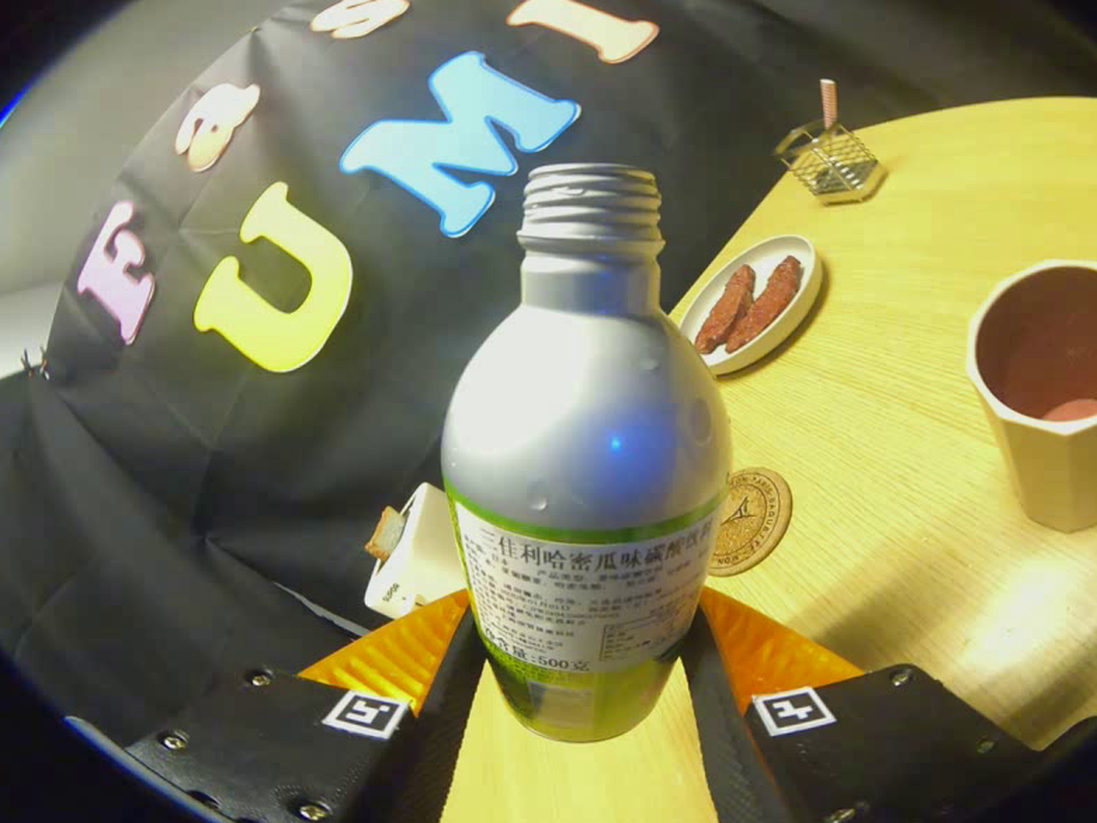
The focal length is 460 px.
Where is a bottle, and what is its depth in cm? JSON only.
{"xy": [586, 476], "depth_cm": 7.6}
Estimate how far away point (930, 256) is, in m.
0.313
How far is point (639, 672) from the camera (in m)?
0.105
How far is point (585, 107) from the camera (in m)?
0.636
